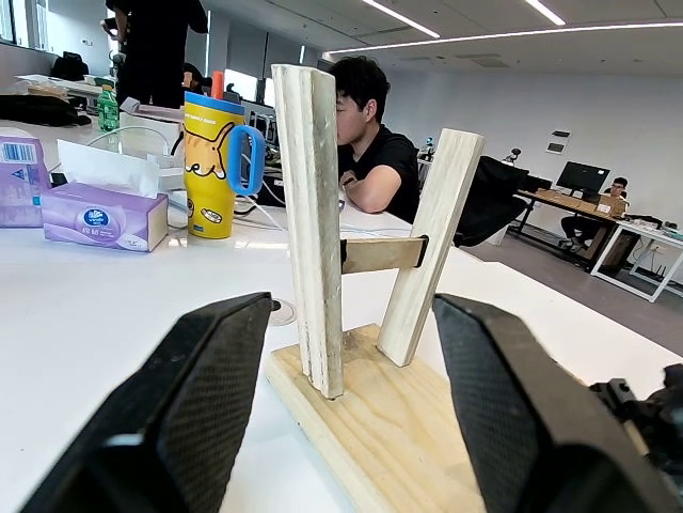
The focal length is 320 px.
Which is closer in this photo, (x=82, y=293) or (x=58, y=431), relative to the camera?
(x=58, y=431)

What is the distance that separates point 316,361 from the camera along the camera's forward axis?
23.5cm

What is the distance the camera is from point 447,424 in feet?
0.831

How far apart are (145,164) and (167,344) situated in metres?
0.472

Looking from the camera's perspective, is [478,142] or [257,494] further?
[478,142]

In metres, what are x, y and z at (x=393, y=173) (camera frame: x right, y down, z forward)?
(0.142, -0.335, 1.016)

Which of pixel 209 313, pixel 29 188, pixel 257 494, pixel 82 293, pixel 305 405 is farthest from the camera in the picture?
pixel 29 188

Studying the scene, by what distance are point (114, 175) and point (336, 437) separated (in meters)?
0.446

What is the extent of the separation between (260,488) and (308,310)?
11.3 cm

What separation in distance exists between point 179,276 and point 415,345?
11.93 inches

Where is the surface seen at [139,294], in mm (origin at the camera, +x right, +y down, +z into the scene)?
(-228, 15, 354)

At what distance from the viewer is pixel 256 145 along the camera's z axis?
18.42 inches

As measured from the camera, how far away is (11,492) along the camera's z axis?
0.544 feet

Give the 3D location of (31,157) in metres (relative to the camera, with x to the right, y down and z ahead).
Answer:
(-0.392, -0.152, 0.396)

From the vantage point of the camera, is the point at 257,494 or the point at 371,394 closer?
the point at 257,494

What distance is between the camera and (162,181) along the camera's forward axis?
0.603 metres

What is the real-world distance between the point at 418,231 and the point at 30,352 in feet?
1.094

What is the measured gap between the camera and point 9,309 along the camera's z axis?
0.941 feet

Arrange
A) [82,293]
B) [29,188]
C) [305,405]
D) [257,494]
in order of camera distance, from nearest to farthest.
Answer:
[257,494], [305,405], [82,293], [29,188]

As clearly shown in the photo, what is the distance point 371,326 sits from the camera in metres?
0.353

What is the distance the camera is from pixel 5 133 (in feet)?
1.239

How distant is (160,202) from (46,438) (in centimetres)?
35.6

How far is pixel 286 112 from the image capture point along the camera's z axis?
0.570ft
